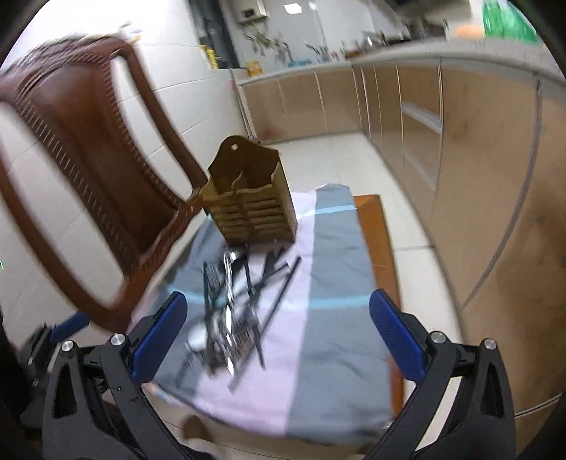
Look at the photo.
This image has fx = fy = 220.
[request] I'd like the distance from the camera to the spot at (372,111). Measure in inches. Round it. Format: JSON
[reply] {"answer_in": 53}
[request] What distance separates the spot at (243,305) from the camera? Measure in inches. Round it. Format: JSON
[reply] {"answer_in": 13}
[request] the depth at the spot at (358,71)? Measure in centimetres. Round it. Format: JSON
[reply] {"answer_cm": 139}
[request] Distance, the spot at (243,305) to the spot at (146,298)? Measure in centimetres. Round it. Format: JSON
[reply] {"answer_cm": 20}
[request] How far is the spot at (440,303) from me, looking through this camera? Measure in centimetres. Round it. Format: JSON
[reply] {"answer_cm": 60}
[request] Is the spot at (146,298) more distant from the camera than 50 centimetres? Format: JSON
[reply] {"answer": false}
